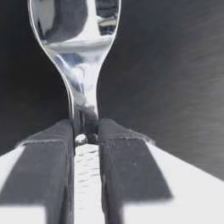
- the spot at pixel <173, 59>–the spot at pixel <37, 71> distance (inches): 1.8
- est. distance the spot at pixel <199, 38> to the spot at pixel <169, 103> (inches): 1.0
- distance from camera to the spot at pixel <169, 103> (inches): 7.4
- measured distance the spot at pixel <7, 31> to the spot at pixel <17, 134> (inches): 1.4
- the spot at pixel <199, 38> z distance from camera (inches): 7.1
